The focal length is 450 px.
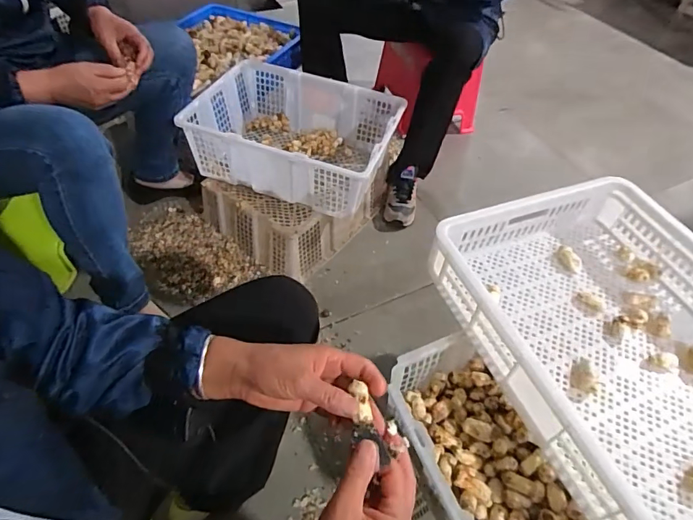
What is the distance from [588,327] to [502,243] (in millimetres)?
200

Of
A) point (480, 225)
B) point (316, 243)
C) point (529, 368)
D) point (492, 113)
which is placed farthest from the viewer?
point (492, 113)

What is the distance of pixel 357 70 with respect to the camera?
1.921 m

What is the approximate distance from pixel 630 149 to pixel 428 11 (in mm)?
1072

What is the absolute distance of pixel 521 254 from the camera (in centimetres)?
82.1

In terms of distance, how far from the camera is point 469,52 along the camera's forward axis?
120.5 centimetres

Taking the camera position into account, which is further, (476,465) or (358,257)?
(358,257)

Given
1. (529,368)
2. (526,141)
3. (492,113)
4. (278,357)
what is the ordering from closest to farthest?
(278,357), (529,368), (526,141), (492,113)

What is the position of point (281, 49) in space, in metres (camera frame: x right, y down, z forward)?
(-0.219, -0.707, 1.507)

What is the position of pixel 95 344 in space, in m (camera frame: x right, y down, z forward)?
(-0.232, 0.078, 0.414)

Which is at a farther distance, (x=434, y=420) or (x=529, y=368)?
(x=434, y=420)

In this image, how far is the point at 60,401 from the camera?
0.399 meters

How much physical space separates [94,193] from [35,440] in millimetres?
586

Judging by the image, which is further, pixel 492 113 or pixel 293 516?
pixel 492 113

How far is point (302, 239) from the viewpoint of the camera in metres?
1.103

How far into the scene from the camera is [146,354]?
0.423 metres

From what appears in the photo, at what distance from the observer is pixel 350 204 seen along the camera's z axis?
105.1cm

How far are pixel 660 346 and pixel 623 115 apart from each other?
1.541 meters

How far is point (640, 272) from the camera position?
79.3 centimetres

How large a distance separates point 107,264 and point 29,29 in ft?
1.434

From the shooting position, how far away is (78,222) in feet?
2.568

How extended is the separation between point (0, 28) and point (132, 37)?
20.8 centimetres

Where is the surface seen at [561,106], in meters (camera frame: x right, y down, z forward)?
(0.943, -0.673, 1.965)
